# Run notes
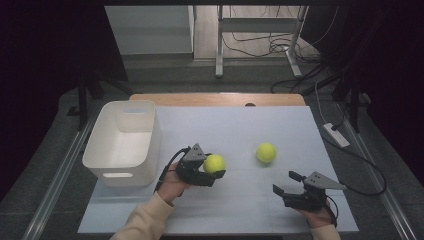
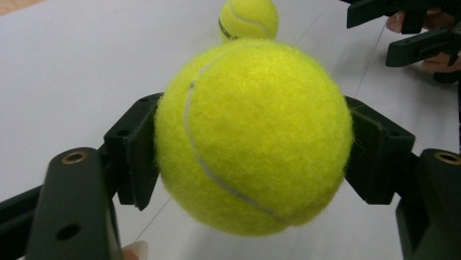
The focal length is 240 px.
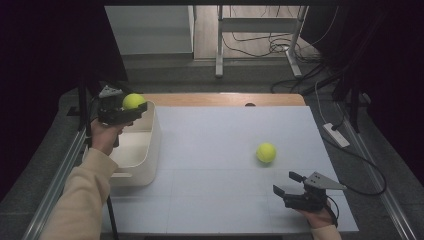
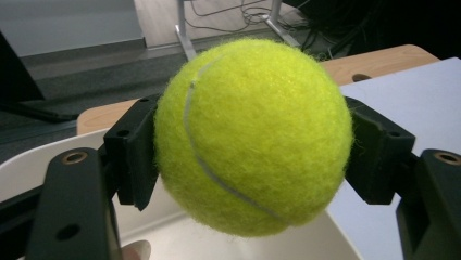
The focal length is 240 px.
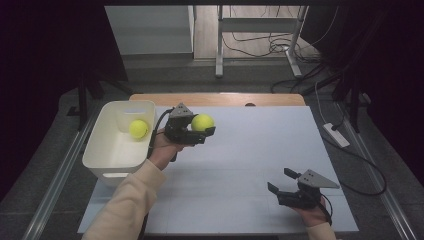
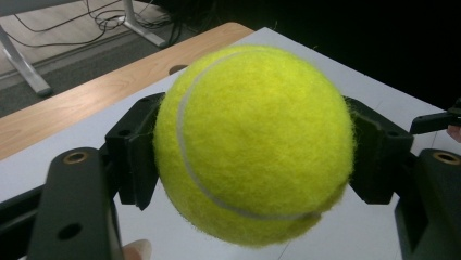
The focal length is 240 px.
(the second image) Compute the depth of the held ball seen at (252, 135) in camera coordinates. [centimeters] Around 5.0 cm
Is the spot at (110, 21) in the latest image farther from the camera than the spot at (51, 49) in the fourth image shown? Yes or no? Yes
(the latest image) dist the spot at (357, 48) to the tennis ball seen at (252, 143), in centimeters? Around 110.0 cm
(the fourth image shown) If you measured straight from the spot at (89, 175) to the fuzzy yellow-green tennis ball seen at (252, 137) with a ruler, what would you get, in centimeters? Around 4.6 cm
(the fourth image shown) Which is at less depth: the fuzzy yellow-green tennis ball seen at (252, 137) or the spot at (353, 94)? The fuzzy yellow-green tennis ball seen at (252, 137)
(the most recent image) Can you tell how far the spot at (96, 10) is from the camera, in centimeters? Around 202.4 cm
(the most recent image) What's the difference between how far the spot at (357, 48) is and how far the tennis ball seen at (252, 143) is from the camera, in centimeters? Around 91.1 cm
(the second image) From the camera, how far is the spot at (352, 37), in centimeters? Around 34.1 cm
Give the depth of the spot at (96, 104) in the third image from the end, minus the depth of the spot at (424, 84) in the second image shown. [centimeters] 102.4 cm
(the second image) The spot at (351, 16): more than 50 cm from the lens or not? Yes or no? No
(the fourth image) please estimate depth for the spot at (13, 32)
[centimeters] Around 135.3 cm
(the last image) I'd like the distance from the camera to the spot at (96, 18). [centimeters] Around 193.6 cm
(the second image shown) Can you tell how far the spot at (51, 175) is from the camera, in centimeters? Around 6.4 cm
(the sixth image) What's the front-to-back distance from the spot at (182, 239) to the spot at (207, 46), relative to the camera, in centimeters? Around 29.7 cm
